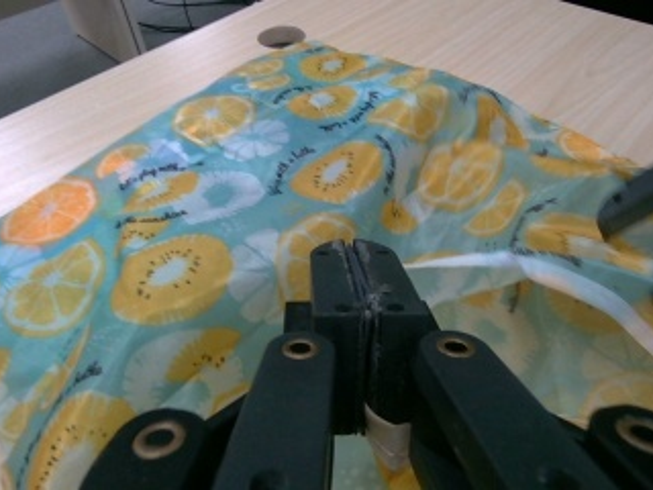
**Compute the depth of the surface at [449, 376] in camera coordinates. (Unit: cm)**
In this image, the depth of the surface at [449, 376] is roughly 6.6 cm.

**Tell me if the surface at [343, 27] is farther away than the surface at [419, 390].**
yes

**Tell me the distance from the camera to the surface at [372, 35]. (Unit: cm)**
The depth of the surface at [372, 35] is 45.7 cm.

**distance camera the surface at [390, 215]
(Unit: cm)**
The distance from the camera to the surface at [390, 215] is 22.3 cm.

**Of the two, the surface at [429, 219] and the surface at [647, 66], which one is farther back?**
In this photo, of the surface at [429, 219] and the surface at [647, 66], the more distant one is the surface at [647, 66].

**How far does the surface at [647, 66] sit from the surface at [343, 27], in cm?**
In the real scene, the surface at [343, 27] and the surface at [647, 66] are separated by 28.8 cm, point to point.

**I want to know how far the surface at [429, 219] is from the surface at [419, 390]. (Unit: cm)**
Taking depth into account, the surface at [429, 219] and the surface at [419, 390] are 16.3 cm apart.

